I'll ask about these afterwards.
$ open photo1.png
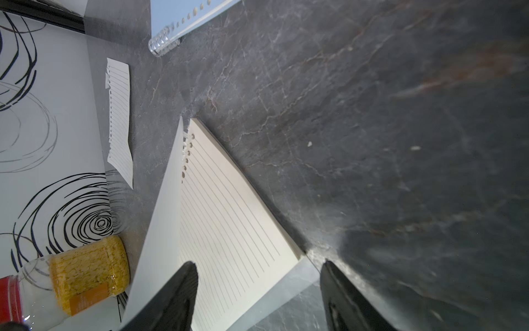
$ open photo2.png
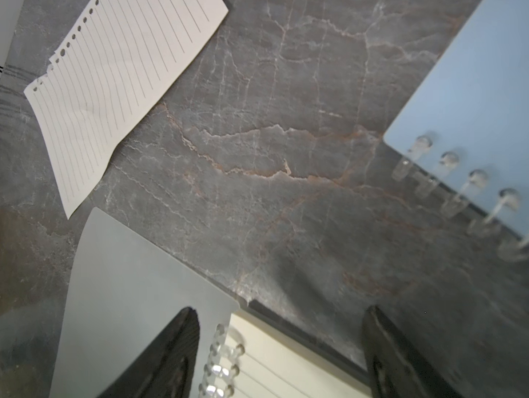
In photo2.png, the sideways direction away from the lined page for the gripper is right.
